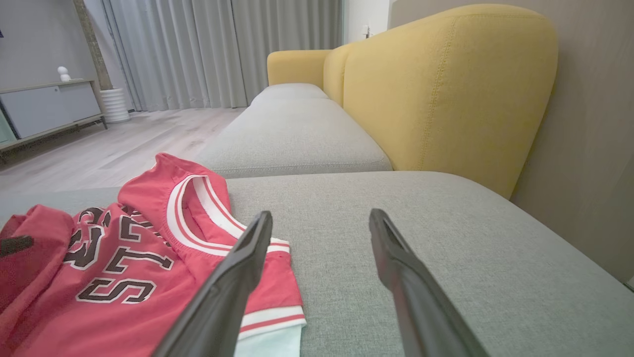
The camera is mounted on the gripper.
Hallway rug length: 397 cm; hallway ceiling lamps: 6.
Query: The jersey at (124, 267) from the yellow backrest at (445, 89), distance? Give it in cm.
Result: 62.0
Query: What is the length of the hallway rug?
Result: 397 cm
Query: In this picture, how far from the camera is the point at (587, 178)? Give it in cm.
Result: 47.8
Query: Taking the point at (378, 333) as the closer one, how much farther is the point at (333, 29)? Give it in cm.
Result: 301.5
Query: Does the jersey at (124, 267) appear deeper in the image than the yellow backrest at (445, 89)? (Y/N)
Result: N
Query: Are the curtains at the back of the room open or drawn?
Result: The curtains are drawn closed.
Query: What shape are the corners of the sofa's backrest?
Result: Rounded
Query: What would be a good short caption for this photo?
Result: Sports jersey on a living room sofa
